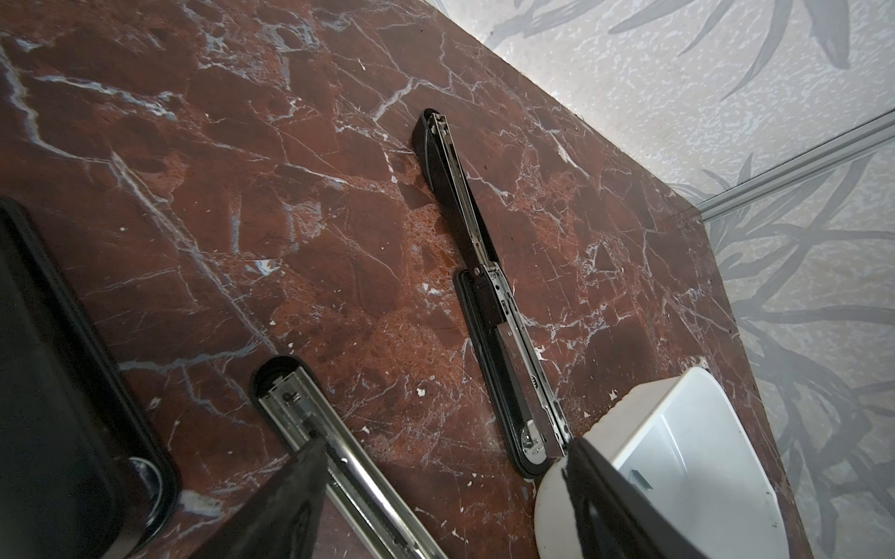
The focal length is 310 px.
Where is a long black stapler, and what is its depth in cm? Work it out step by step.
Pixel: (523, 400)
Edge pixels: (429, 109), (547, 468)
Size in the image = √((547 - 429)² + (468 - 109)²) = 378 px
Real size ≈ 29.3 cm
Depth = focal length · real size / size in the image = 310 · 29.3 / 378 = 24.0 cm
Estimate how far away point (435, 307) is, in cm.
24.5
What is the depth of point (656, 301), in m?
0.44
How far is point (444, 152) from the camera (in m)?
0.27
